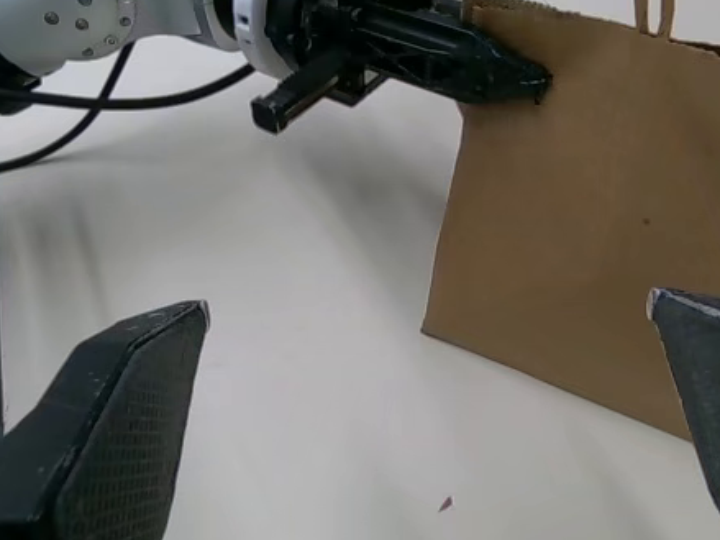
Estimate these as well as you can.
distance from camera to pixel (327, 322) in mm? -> About 291 millimeters.
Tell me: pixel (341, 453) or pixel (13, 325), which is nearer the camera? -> Pixel (341, 453).
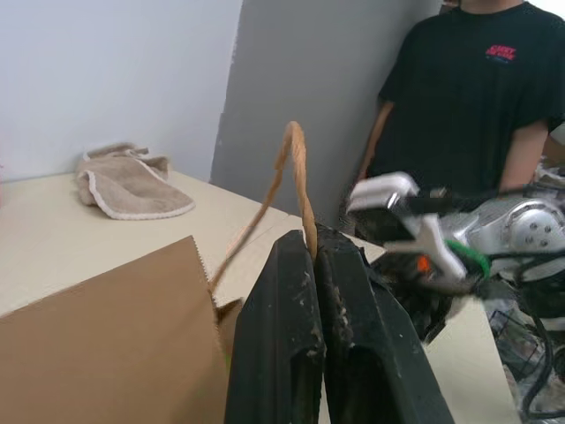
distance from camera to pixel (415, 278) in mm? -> About 237 millimeters.
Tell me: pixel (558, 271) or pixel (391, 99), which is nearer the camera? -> Pixel (558, 271).
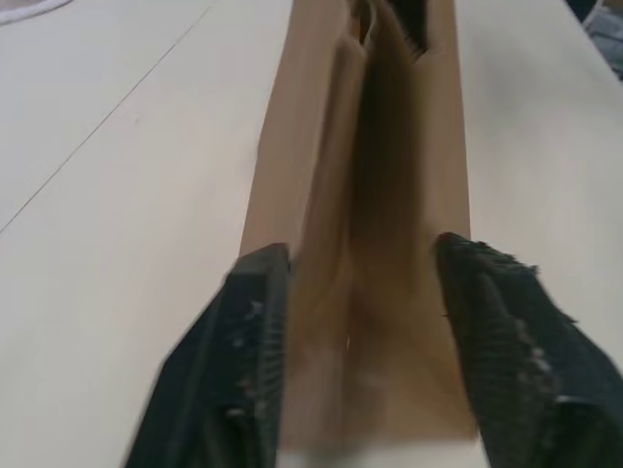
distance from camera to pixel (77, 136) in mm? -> About 308 millimeters.
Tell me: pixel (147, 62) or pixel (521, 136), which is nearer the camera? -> Pixel (521, 136).
